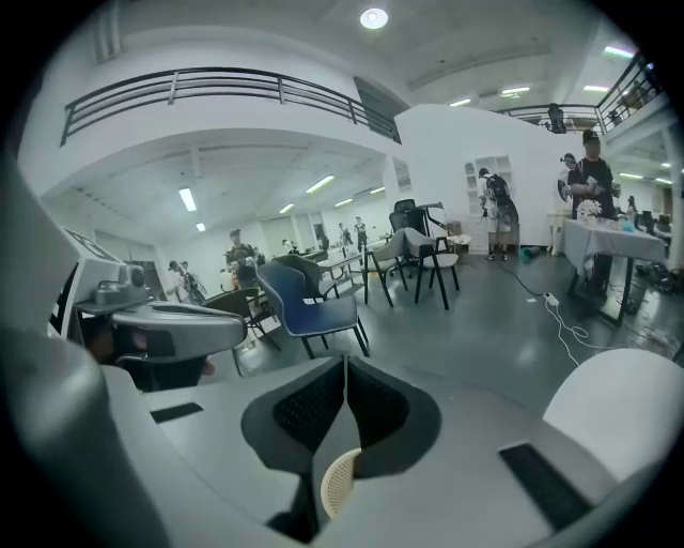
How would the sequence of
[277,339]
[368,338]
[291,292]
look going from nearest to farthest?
[291,292] → [368,338] → [277,339]

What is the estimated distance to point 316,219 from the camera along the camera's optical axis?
546.6 cm

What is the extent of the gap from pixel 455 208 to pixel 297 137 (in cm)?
359.3

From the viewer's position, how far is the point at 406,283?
237.4 centimetres

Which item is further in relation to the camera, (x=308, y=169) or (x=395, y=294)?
(x=308, y=169)

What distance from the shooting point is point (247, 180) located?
3.13m

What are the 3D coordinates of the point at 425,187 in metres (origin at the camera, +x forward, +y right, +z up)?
(3.634, 2.012, 2.212)

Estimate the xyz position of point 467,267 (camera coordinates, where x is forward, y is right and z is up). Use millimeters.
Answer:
(2411, 2064, 120)

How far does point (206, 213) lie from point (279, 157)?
10.188 ft

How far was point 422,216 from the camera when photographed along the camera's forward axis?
2.38 metres

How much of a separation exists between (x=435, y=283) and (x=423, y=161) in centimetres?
333.8

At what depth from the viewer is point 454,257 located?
155.8 centimetres

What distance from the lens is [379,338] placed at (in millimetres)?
1339

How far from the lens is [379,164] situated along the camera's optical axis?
11.276 ft

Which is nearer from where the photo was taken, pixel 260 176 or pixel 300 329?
pixel 300 329

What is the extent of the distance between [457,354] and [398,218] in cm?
196.6

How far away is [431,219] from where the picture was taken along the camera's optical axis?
8.903 ft

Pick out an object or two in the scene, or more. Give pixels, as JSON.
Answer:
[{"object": "trash can", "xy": [340, 482]}]
